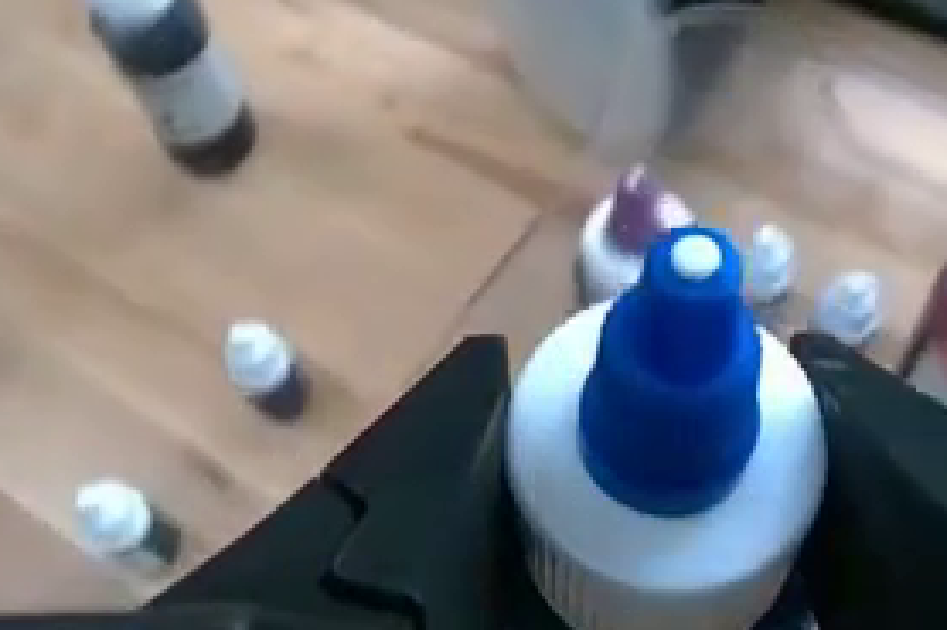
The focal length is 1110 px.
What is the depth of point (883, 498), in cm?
7.8
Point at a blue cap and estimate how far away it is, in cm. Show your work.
Position in the image: (676, 379)
Edge pixels: (591, 371), (757, 371)
Span in pixels = 757 - 591 = 166 px
True span ~ 1.2 cm
Distance = focal length * true span / span in pixels = 1110 * 1.2 / 166 = 8.0 cm
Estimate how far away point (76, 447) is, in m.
0.36
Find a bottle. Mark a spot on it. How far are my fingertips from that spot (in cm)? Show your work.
Where the fingertips would meet: at (666, 383), depth ~ 10.9 cm
Bottle: at (144, 5), depth ~ 35.3 cm
Forward = object depth - fingertip depth = 35.3 - 10.9 = 24.4 cm
Right of the fingertips ~ -14.2 cm
Down from the fingertips ~ -7.9 cm
Total distance = sqrt(forward**2 + right**2 + down**2) = sqrt(24.4**2 + (-14.2)**2 + (-7.9)**2) = 29.3 cm
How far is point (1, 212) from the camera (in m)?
0.42
